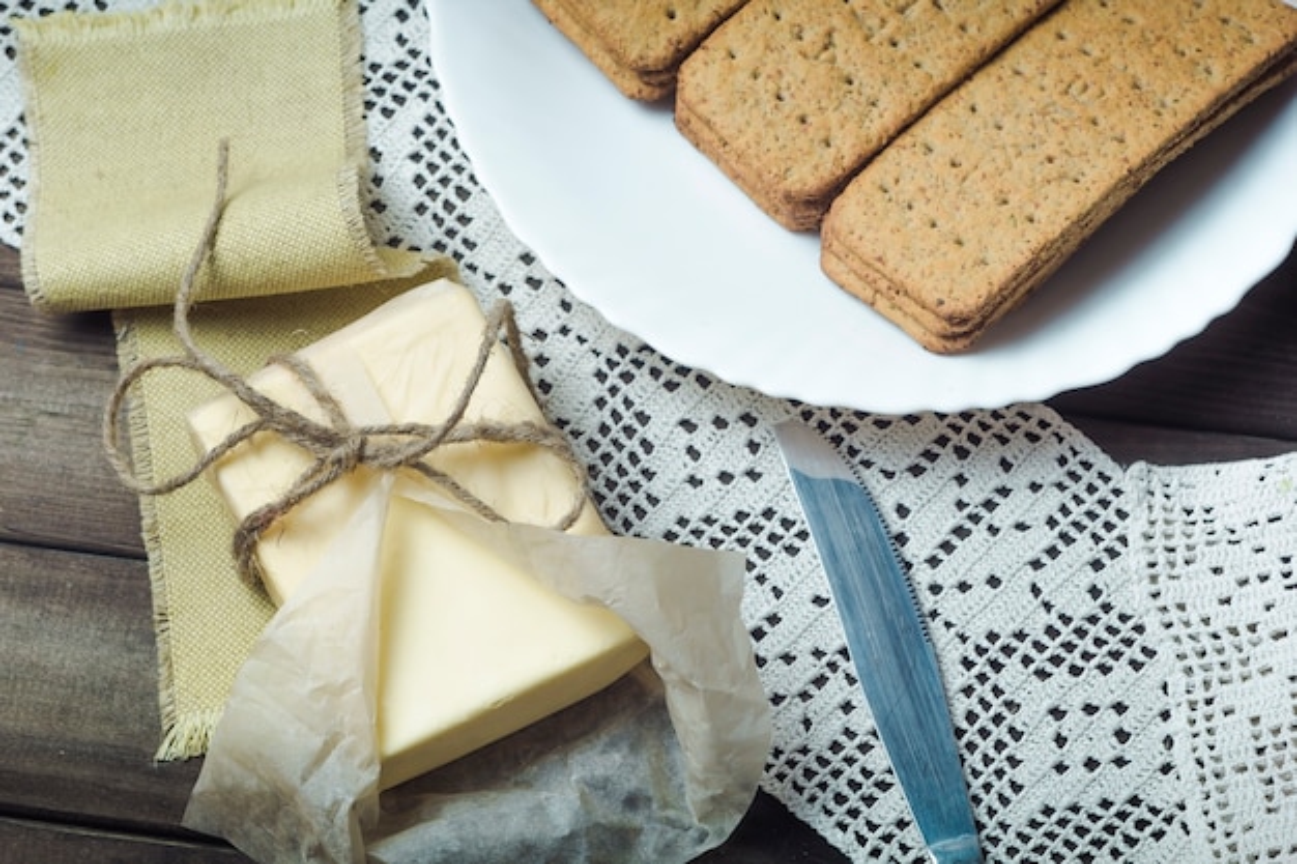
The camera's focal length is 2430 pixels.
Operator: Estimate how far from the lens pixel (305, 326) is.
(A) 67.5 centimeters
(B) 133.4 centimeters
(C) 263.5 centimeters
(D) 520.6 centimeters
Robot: A
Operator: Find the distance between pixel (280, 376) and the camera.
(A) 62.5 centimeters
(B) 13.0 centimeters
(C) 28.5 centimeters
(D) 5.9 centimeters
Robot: A
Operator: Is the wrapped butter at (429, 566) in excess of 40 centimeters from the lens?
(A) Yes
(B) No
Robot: A
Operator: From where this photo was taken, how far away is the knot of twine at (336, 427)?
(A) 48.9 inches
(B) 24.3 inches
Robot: B
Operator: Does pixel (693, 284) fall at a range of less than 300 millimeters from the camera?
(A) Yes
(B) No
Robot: B
